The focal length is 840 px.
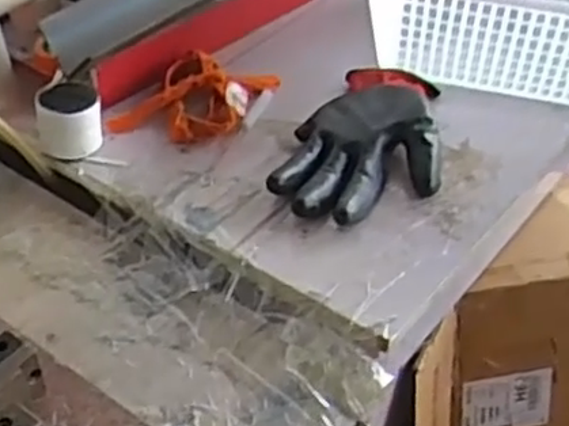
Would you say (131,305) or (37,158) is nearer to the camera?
(131,305)

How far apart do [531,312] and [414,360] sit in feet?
0.555

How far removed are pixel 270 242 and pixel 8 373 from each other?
0.710ft

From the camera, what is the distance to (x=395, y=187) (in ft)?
2.211

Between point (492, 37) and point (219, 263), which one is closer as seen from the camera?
point (219, 263)

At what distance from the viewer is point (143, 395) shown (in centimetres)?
54.2

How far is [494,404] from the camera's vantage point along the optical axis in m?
0.844

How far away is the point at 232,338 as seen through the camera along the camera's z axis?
57.0 cm

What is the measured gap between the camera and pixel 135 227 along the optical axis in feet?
2.113

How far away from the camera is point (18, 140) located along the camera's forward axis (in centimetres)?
67.6

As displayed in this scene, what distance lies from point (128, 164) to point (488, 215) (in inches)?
11.40

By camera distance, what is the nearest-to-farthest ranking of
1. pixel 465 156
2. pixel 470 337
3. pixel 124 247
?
pixel 124 247
pixel 465 156
pixel 470 337

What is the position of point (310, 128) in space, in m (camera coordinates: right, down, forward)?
(0.021, -0.070, 0.697)

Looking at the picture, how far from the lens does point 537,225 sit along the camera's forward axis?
2.756 ft

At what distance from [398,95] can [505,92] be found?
0.341ft

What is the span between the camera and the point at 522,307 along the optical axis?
80.1 centimetres

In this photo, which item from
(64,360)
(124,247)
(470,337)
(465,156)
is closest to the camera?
(64,360)

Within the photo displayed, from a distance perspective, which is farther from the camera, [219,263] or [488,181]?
[488,181]

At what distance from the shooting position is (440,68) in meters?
0.764

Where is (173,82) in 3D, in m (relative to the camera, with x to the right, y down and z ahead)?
(-0.098, -0.115, 0.748)

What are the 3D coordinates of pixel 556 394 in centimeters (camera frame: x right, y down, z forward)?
(28.0, 18.7, 85.8)

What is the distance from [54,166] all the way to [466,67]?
36.6 cm

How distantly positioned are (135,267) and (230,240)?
74 mm
